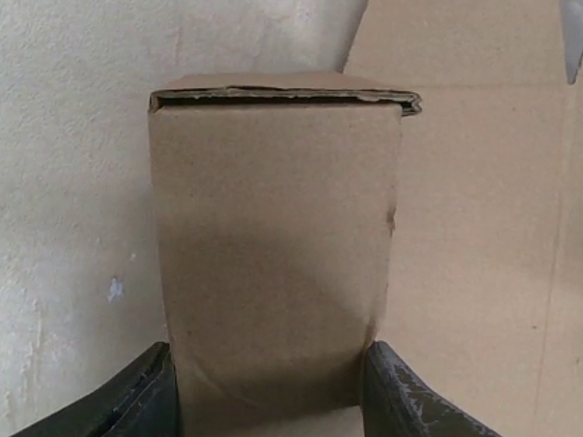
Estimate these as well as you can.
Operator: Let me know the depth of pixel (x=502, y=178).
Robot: About 26 cm from the camera.
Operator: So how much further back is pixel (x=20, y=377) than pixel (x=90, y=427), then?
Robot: My estimate is 11 cm.
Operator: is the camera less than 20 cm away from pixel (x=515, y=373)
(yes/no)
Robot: No.
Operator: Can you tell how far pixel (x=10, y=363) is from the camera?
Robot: It's about 19 cm away.
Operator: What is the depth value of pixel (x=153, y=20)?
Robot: It's about 19 cm away.
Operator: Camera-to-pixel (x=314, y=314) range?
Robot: Estimated at 13 cm.
